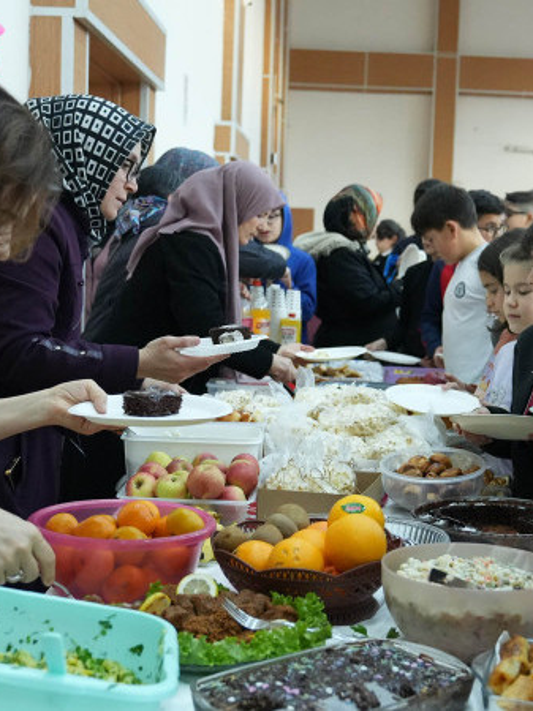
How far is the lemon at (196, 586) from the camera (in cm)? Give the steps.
Opposite edges: (177, 585), (218, 588)
Real size ~ 6.4 cm
Size in the image = sqrt((218 - 177)**2 + (588 - 585)**2) = 41 px
Focal length ~ 1040 px
Distance from the camera = focal length * real size / size in the image = 1040 * 6.4 / 41 = 162.3 cm
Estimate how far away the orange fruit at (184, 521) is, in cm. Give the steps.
Opposite edges: (163, 528), (204, 522)
Real size ~ 6.9 cm
Size in the image = sqrt((204 - 163)**2 + (528 - 522)**2) = 41 px
Distance from the camera = focal length * real size / size in the image = 1040 * 6.9 / 41 = 175.0 cm
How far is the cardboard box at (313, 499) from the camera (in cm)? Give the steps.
Opposite edges: (256, 505), (383, 488)
Real size ~ 26.6 cm
Size in the image = sqrt((383 - 256)**2 + (505 - 488)**2) = 128 px
Distance from the camera = focal length * real size / size in the image = 1040 * 26.6 / 128 = 216.1 cm
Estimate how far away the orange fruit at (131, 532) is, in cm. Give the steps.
Opposite edges: (113, 536), (149, 537)
Real size ~ 5.7 cm
Size in the image = sqrt((149 - 113)**2 + (537 - 536)**2) = 36 px
Distance from the camera = focal length * real size / size in the image = 1040 * 5.7 / 36 = 164.7 cm
